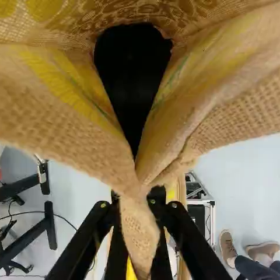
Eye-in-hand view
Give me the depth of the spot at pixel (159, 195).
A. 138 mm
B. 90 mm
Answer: A
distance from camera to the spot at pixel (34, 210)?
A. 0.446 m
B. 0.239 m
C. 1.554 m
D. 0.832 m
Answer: C
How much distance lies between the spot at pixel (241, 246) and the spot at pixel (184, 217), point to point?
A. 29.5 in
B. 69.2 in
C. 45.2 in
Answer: B
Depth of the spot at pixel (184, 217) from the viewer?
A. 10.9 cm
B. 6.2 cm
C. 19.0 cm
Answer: A
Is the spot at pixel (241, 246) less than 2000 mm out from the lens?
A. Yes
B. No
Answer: A
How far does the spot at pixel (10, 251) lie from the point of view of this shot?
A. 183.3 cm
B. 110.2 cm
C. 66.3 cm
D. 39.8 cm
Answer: B
